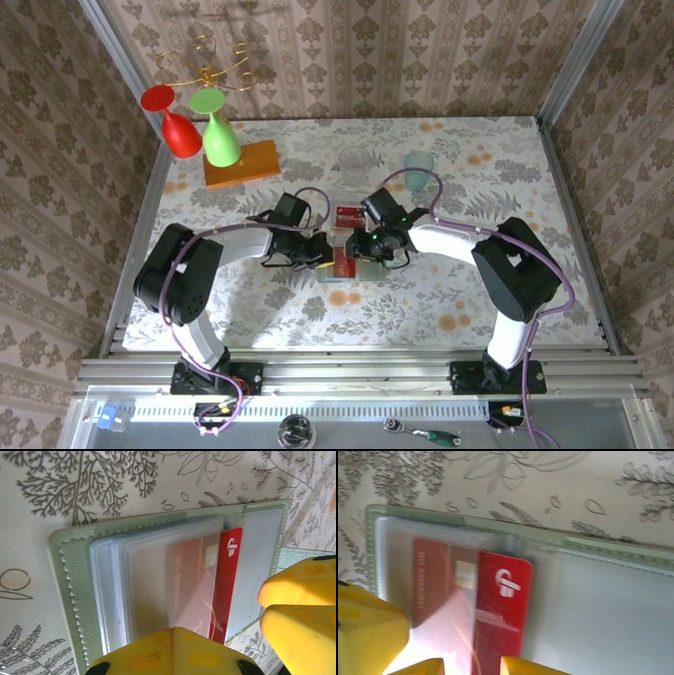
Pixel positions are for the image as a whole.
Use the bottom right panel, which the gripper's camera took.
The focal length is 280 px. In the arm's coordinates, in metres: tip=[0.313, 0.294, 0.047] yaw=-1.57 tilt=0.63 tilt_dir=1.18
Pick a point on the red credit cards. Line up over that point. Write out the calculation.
Red credit cards: pixel (502, 629)
Spot straight below the gripper: (502, 644)
Gap right in the image ≈ 0.000 m
Gap up in the image ≈ 0.006 m
Image right, in the arm's axes = (cos(yaw), sin(yaw)) = (cos(-1.57), sin(-1.57)) = (0.001, -1.000)
Image up, in the arm's axes = (-sin(yaw), cos(yaw)) = (1.000, 0.001)
Move = gap right × image right + gap up × image up = 0.000 × (0.001, -1.000) + 0.006 × (1.000, 0.001) = (0.006, 0.000) m
Target = tip + move = (0.313, 0.294) + (0.006, 0.000) = (0.319, 0.294) m
Distance to move = √(0.006² + 0.000²) = 0.006 m
Lined up before the move (within 0.02 m)? 0.006 < 0.02, so yes
